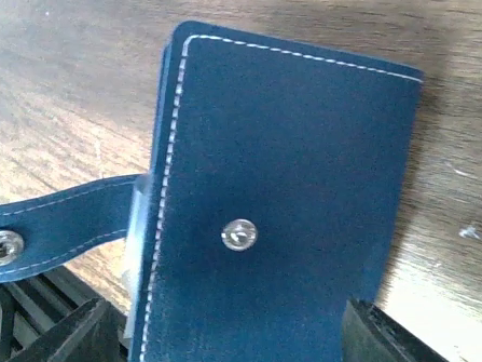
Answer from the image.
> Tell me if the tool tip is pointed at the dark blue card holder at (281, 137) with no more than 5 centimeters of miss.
yes
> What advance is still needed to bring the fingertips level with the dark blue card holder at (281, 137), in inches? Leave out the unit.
1
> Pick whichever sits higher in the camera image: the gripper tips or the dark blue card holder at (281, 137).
the dark blue card holder at (281, 137)
